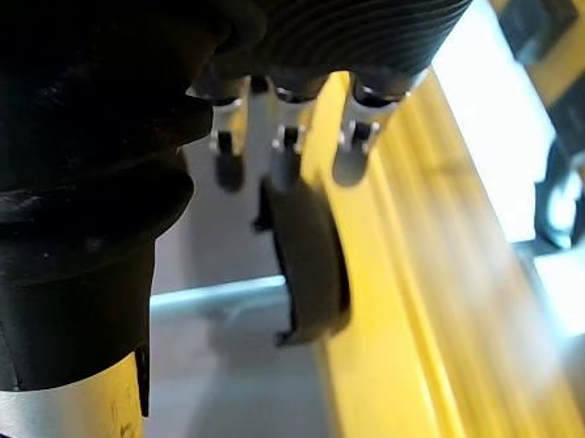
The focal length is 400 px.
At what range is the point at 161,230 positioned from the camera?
0.068 metres

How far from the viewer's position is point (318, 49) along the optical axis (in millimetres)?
103

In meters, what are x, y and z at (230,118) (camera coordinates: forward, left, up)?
(0.154, 0.024, 0.039)

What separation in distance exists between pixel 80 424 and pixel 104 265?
4.4 cm

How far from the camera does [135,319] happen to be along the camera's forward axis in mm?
82

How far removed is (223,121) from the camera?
153 mm

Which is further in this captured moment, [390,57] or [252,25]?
[390,57]

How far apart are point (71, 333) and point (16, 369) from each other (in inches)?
0.53

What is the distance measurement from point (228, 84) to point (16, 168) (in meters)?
0.084

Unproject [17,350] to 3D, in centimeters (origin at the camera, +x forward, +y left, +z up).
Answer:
(6.9, 5.2, -2.5)

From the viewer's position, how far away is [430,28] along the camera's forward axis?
0.099 metres

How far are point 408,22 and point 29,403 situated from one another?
4.63 inches

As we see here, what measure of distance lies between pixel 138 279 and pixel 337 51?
0.244 ft

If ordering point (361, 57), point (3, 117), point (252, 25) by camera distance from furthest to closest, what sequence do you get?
point (361, 57) > point (252, 25) > point (3, 117)

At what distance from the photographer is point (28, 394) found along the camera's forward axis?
0.245 ft

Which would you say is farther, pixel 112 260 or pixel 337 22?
pixel 337 22

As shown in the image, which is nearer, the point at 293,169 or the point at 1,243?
the point at 1,243

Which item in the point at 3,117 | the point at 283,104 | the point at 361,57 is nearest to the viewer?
the point at 3,117

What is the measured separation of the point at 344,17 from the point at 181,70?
0.047 meters

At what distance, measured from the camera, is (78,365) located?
77 millimetres

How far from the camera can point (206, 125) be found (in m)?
0.068

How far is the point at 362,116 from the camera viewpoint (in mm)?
153

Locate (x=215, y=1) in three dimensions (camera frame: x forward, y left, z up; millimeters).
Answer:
(60, 12, 33)
